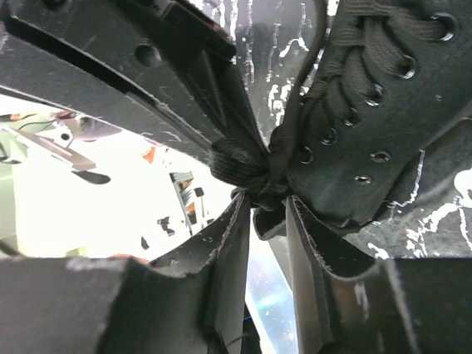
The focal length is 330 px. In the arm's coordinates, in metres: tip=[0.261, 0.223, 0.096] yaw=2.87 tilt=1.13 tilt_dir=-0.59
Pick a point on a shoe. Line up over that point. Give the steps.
Shoe: pixel (427, 46)
Where the gripper would land: (266, 200)
Gap right in the picture ≈ 0.033 m
Gap up in the picture ≈ 0.071 m
Picture right, in the arm's axes = (cos(yaw), sin(yaw)) = (cos(2.87), sin(2.87)) = (-0.963, 0.268)
Picture up, in the arm's axes = (-sin(yaw), cos(yaw)) = (-0.268, -0.963)
Move = gap right * picture right + gap up * picture up = 0.033 * (-0.963, 0.268) + 0.071 * (-0.268, -0.963) = (-0.051, -0.060) m
New position = tip + move = (0.261, 0.223) + (-0.051, -0.060) = (0.210, 0.163) m
Distance to move = sqrt((-0.051)^2 + (-0.060)^2) = 0.079 m
Lined up before the move (within 0.02 m)? 0.079 >= 0.02, so no
